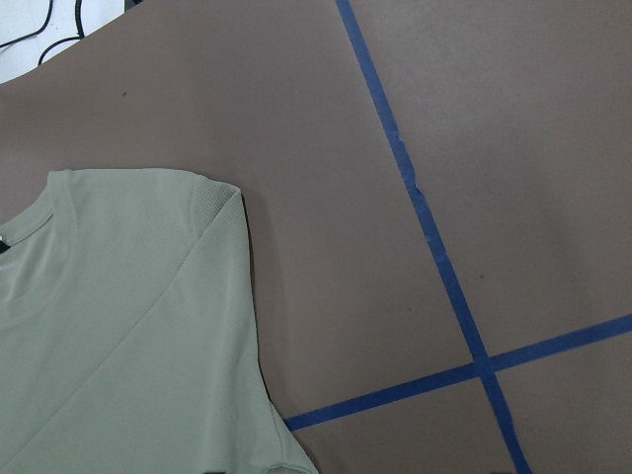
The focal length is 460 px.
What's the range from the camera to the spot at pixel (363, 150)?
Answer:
It's roughly 13.9 in from the lens.
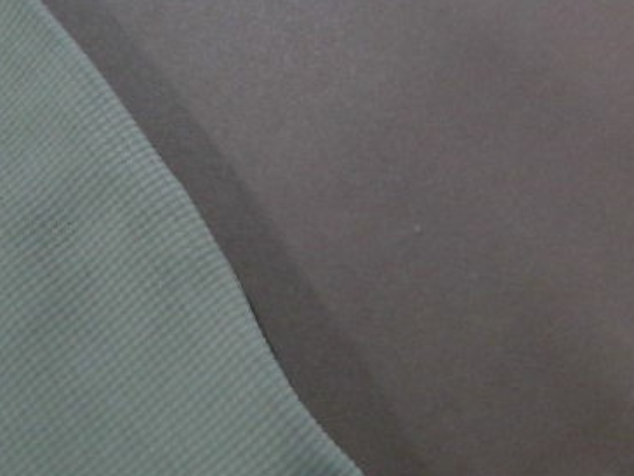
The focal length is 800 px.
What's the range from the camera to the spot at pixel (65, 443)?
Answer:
It's roughly 6.7 in from the lens.
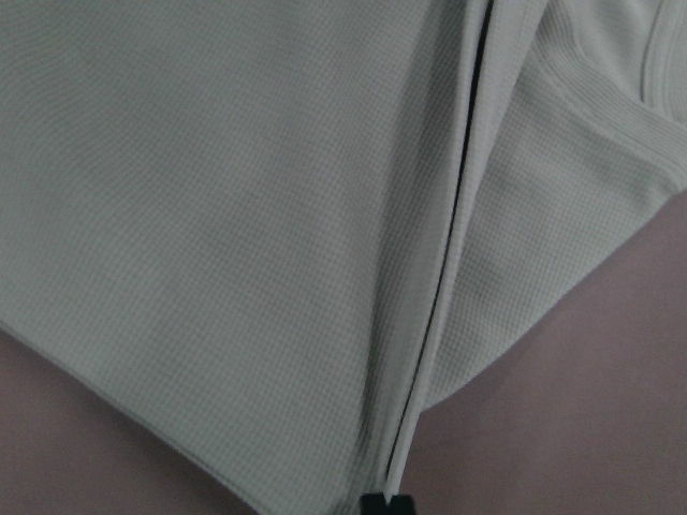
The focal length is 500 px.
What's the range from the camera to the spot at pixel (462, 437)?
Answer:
It's roughly 7.5 in from the lens.
